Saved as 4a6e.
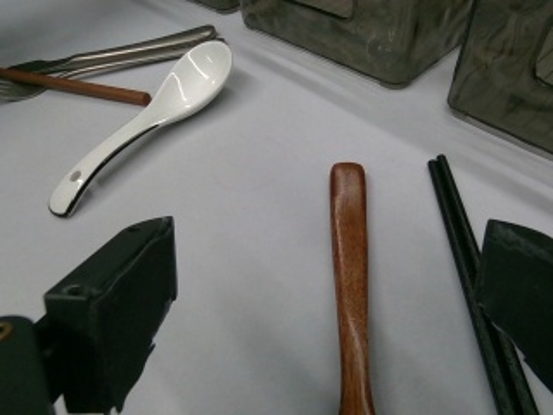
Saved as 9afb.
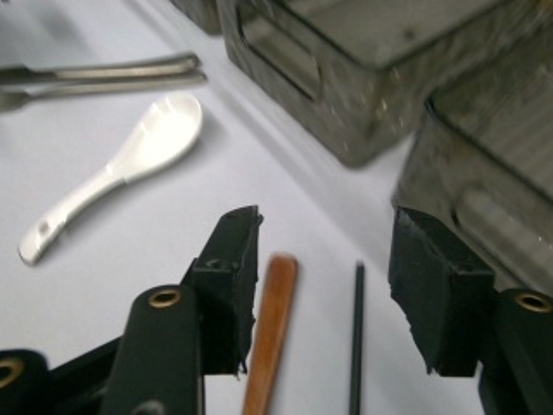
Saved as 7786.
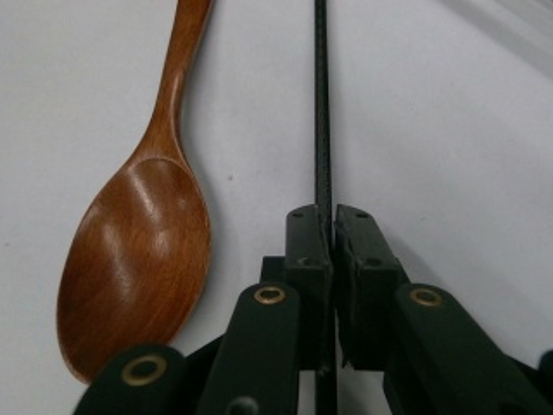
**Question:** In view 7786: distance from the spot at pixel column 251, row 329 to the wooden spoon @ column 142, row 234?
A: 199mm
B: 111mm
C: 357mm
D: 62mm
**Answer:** D

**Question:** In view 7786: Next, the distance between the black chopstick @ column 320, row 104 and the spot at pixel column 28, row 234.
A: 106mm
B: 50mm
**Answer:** A

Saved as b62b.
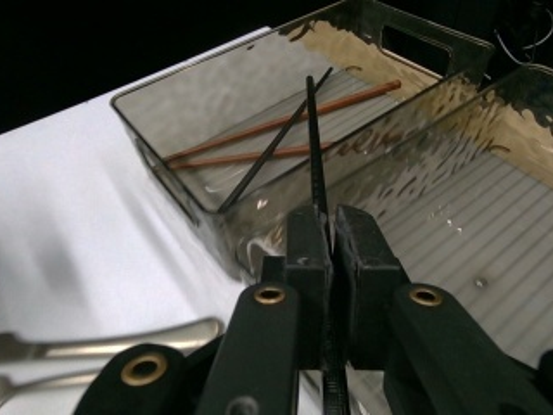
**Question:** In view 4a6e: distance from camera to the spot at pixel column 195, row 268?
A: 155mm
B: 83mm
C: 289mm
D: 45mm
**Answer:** A

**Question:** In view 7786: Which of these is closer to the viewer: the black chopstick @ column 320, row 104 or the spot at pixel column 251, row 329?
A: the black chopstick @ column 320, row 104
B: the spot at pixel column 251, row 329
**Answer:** B

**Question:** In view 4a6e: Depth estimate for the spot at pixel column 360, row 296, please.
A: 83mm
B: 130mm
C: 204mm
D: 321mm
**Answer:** B

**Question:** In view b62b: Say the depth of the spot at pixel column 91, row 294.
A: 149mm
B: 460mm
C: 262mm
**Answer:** C

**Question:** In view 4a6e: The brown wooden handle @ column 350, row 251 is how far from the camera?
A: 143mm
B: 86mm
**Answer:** A

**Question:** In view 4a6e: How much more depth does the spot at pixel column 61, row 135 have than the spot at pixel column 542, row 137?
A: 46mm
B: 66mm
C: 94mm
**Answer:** B

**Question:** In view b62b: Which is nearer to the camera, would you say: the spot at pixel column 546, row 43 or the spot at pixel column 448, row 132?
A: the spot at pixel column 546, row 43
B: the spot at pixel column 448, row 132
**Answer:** B

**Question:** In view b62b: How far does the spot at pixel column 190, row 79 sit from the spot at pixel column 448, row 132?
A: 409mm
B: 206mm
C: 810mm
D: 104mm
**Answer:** B

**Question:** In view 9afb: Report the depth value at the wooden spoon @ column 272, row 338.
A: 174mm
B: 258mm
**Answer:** A

